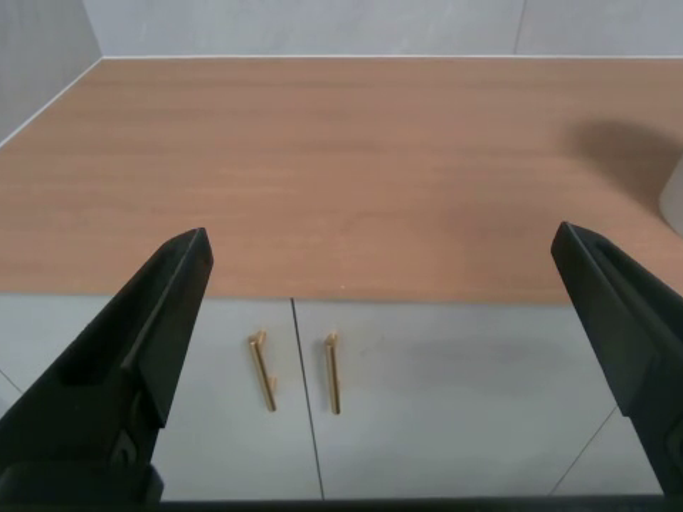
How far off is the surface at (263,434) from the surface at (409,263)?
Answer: 42.5 cm
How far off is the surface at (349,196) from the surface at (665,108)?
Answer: 55.8 cm
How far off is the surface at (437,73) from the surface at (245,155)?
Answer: 41.6 cm
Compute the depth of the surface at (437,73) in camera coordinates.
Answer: 82.9 cm
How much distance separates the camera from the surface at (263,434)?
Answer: 72.3 cm
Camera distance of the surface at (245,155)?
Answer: 61.3 cm
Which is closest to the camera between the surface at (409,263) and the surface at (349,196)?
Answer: the surface at (409,263)
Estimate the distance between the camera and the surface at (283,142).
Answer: 63.8 cm
